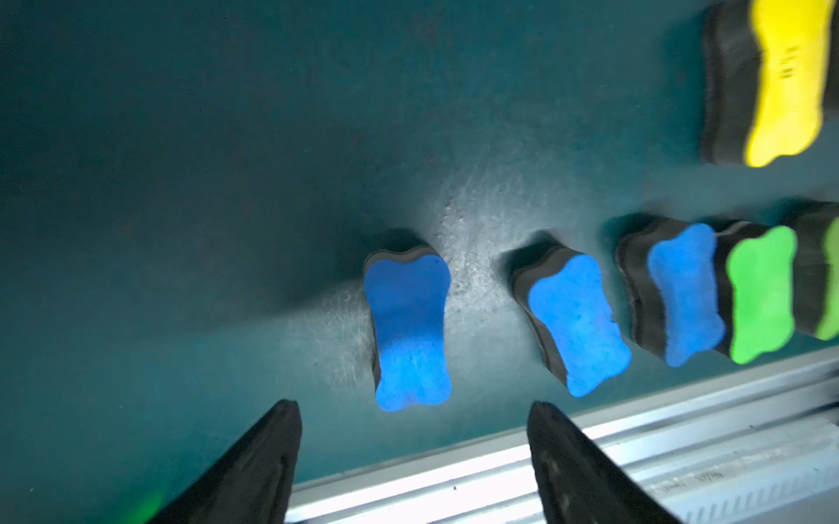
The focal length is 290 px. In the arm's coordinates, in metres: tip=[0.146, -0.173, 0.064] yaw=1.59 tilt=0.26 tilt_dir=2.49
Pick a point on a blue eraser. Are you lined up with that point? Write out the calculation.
Blue eraser: at (409, 327)
Going straight down, the gripper lands at: (401, 351)
Offset right in the picture ≈ 0.004 m
Offset up in the picture ≈ 0.011 m
Picture right, in the arm's axes = (cos(yaw), sin(yaw)) = (cos(1.59), sin(1.59)) = (-0.019, 1.000)
Picture up, in the arm's axes = (-sin(yaw), cos(yaw)) = (-1.000, -0.019)
Move = offset right * picture right + offset up * picture up = 0.004 * (-0.019, 1.000) + 0.011 * (-1.000, -0.019) = (-0.011, 0.004) m
Goal = tip + move = (0.146, -0.173) + (-0.011, 0.004) = (0.135, -0.169) m
Distance to move = sqrt((-0.011)^2 + 0.004^2) = 0.012 m
Lined up (within 0.02 m)? 0.012 < 0.02, so yes
